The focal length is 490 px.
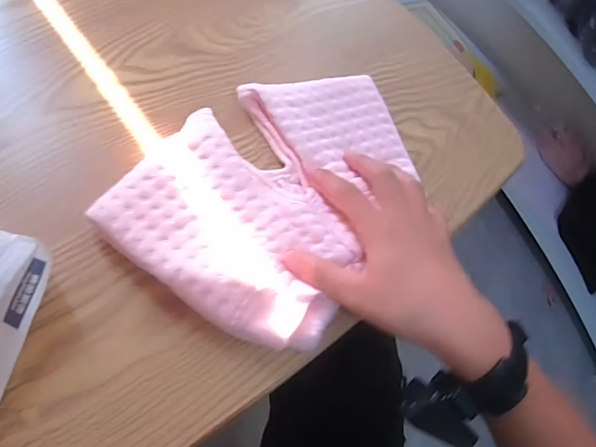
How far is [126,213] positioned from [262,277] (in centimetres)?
10.1

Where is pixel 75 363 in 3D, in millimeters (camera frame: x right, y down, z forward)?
(-145, 92, 287)

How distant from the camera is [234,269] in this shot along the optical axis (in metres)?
0.317

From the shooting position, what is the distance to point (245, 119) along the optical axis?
407 millimetres

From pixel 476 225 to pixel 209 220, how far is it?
1.206 metres

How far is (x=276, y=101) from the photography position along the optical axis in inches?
15.57

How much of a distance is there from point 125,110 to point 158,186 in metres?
0.090

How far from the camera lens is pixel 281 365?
335mm

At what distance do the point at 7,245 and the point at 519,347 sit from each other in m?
0.356

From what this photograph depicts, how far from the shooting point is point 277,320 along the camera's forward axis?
318 millimetres

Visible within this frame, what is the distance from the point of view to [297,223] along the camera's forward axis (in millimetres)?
359

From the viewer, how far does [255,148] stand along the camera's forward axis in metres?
0.399

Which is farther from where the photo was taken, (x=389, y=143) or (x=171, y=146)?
(x=389, y=143)

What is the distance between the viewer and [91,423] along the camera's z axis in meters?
0.277

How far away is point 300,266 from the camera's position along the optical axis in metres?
0.341

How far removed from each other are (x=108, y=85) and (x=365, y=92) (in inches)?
8.99

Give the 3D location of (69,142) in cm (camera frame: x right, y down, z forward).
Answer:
(-17.4, -6.7, 34.6)

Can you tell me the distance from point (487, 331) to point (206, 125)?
25.2cm

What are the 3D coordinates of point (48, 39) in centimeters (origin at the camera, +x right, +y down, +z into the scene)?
(-21.5, -17.7, 38.0)
